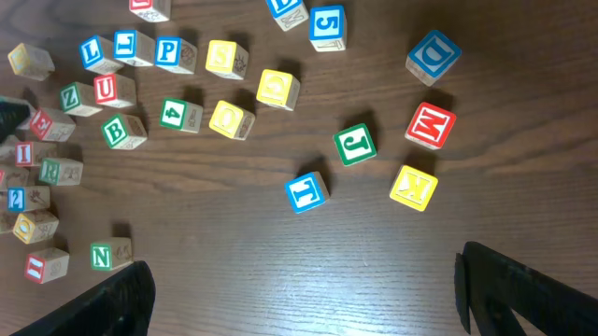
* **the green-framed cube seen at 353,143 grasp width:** 30 mm
